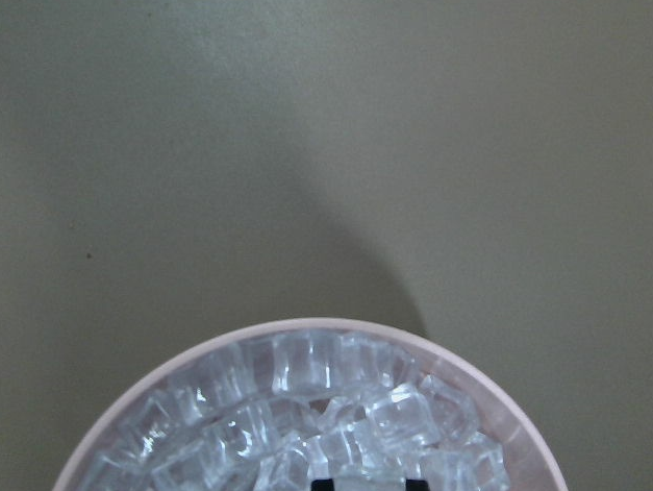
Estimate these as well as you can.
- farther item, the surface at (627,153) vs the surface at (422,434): The surface at (627,153)
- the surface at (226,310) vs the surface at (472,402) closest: The surface at (472,402)
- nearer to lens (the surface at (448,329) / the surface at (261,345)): The surface at (261,345)
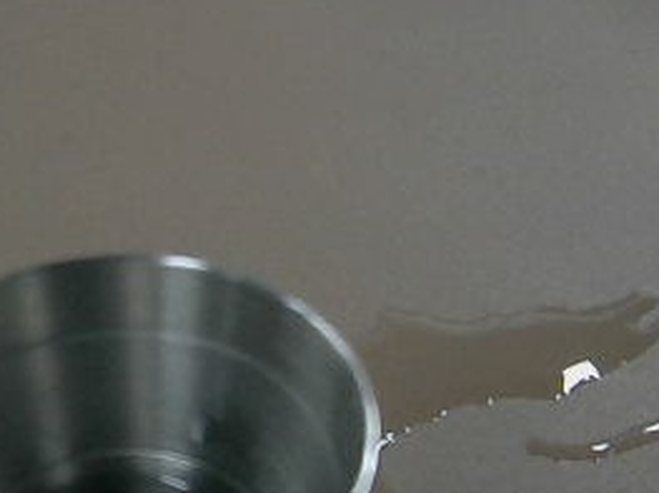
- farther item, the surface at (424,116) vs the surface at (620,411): The surface at (424,116)
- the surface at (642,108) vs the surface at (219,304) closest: The surface at (219,304)
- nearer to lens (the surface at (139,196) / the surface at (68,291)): The surface at (68,291)
